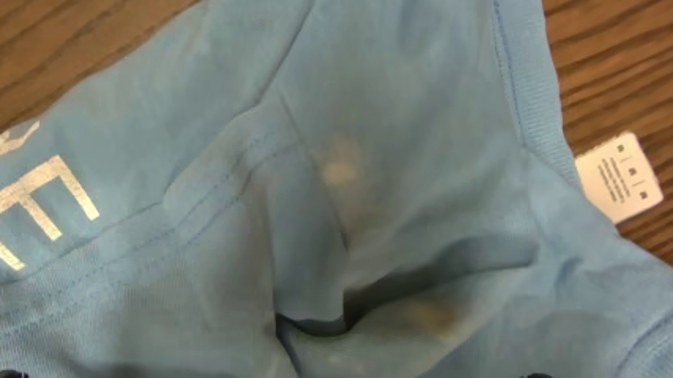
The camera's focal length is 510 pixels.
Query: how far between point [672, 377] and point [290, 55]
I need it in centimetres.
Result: Around 15.6 centimetres.
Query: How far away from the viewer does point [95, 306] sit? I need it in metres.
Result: That's 0.144 metres.
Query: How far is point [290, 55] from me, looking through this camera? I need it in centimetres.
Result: It's about 15.2 centimetres away.
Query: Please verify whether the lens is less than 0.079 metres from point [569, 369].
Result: No
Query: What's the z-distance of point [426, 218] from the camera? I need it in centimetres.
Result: 16.5 centimetres.
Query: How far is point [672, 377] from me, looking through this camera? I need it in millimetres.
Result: 172 millimetres, roughly.
